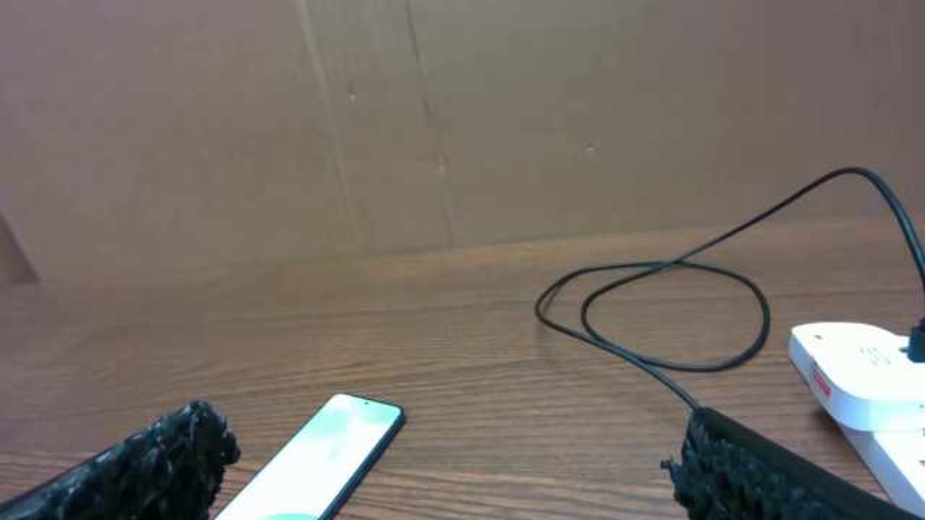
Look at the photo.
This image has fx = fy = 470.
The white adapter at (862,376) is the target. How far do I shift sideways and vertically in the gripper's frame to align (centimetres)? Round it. It's 23 centimetres to the right and 10 centimetres down.
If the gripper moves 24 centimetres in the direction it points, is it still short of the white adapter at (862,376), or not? No
